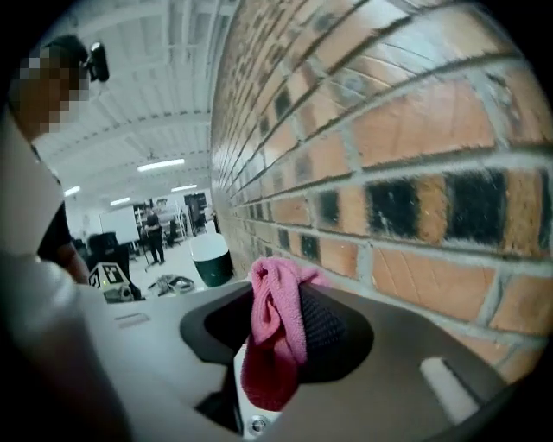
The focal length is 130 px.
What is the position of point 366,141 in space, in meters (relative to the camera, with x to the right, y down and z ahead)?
(0.079, -0.069, 0.093)

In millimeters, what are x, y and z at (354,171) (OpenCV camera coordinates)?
(74, -46, 112)

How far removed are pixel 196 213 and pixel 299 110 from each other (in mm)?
4955

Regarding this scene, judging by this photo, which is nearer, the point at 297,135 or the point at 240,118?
the point at 297,135

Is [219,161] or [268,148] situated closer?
[268,148]

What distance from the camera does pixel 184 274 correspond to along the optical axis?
229.4 centimetres

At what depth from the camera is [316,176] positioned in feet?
0.519

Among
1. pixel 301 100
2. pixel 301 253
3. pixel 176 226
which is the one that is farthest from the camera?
pixel 176 226

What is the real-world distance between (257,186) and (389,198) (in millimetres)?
306

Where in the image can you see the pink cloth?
[275, 336]

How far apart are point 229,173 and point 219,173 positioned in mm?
636

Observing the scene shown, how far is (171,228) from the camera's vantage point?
13.410ft

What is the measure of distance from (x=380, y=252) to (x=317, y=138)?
14.3 cm

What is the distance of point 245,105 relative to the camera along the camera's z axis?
0.311 metres

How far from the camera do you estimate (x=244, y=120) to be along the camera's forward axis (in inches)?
13.29

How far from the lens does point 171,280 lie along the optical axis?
1.601 metres

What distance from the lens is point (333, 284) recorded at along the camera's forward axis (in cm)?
16.4

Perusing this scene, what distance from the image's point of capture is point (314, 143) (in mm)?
146
